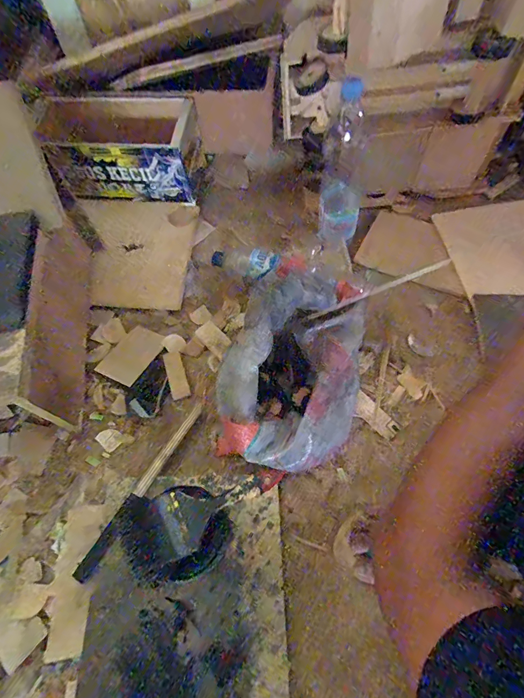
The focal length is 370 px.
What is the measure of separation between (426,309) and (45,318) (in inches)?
30.45

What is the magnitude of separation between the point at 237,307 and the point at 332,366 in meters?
0.24

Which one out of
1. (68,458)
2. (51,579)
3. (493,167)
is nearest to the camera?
(51,579)

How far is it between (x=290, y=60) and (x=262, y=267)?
1.188 feet

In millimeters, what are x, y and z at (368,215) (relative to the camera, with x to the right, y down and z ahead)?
(241, -304, 844)

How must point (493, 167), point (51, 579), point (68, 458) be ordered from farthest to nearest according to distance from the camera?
point (493, 167) → point (68, 458) → point (51, 579)

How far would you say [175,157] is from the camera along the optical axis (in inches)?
29.33

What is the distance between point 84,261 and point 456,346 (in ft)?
2.58

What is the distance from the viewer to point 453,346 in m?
0.72

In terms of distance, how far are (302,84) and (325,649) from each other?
3.081 feet

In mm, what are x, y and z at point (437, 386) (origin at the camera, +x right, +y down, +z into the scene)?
(320, 68, 672)

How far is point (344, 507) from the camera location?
0.61 m

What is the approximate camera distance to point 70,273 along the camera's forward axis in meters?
0.77

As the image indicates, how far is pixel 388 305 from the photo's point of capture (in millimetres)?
778

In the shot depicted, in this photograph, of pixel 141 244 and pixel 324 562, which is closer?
pixel 324 562

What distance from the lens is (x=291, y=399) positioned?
66.0 cm

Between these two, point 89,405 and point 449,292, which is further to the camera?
point 449,292

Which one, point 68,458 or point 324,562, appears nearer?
point 324,562

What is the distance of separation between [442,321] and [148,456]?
2.086 ft

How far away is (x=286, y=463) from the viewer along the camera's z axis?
22.43 inches

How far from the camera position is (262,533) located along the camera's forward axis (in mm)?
583

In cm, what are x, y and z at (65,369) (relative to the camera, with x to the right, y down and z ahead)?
(-38.2, 4.0, 70.2)

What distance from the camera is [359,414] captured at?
2.165ft
